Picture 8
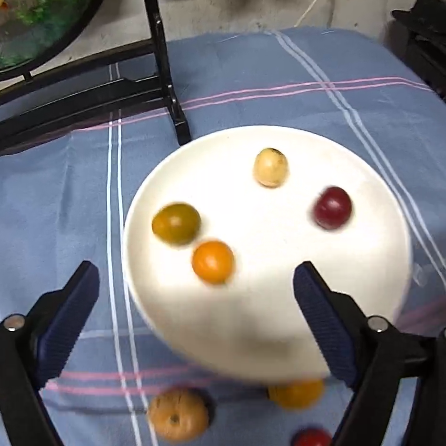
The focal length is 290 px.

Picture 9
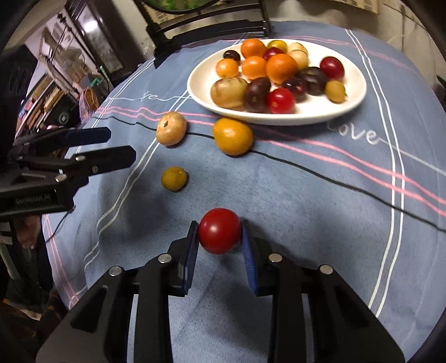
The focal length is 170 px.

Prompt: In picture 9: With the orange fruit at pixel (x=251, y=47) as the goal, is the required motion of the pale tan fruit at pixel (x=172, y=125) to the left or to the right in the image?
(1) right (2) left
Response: (1) right

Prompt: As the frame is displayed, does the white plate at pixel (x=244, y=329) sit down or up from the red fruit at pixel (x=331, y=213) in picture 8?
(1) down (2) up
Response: (1) down

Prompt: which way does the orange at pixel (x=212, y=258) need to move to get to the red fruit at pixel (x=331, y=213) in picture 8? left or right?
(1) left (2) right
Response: (2) right

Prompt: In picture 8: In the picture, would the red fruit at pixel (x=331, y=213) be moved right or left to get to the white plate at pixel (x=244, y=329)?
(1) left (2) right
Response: (1) left

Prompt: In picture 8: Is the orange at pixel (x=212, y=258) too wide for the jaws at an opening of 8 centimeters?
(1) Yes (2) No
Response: (2) No

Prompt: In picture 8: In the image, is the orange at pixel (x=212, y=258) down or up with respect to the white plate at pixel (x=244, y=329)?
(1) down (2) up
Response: (2) up

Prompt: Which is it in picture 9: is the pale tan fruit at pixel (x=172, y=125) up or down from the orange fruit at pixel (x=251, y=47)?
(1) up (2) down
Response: (2) down

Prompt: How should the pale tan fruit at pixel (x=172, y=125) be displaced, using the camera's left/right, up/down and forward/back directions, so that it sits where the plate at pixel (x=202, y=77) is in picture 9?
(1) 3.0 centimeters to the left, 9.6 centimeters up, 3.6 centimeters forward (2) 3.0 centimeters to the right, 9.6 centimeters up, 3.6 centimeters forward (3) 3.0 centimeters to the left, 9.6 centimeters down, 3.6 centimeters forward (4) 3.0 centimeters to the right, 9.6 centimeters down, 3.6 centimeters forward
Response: (2) 3.0 centimeters to the right, 9.6 centimeters up, 3.6 centimeters forward

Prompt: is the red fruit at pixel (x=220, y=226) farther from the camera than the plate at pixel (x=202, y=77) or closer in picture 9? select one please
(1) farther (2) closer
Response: (2) closer

